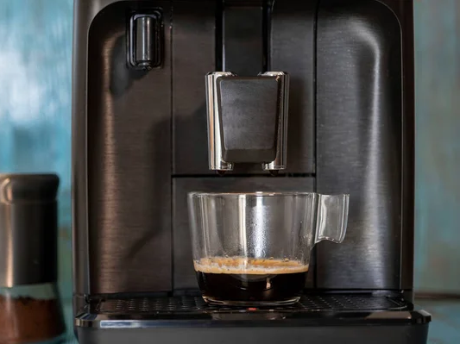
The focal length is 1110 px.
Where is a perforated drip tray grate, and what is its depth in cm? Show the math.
Position in the image: (202, 307)
Edge pixels: (91, 309), (409, 304)
Size in the image = sqrt((409 - 91)**2 + (309 - 304)**2) = 318 px
Actual size ~ 21.8 cm
Depth = focal length * actual size / size in the image = 1110 * 21.8 / 318 = 76.1 cm
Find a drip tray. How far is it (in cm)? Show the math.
Position in the image: (251, 317)
Edge pixels: (78, 315), (425, 312)
Size in the image = sqrt((425 - 78)**2 + (315 - 312)**2) = 347 px
Actual size ~ 22.7 cm
Depth = focal length * actual size / size in the image = 1110 * 22.7 / 347 = 72.6 cm
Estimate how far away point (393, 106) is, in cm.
80.0
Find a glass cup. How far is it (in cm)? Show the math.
Position in the image: (261, 242)
Edge pixels: (195, 265), (347, 215)
Size in the image = sqrt((347 - 195)**2 + (265 - 215)**2) = 160 px
Actual size ~ 10.8 cm
Depth = focal length * actual size / size in the image = 1110 * 10.8 / 160 = 74.9 cm
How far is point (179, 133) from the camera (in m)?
0.81
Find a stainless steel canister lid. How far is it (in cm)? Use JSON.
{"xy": [7, 229], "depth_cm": 83.5}
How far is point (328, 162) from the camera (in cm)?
81.3
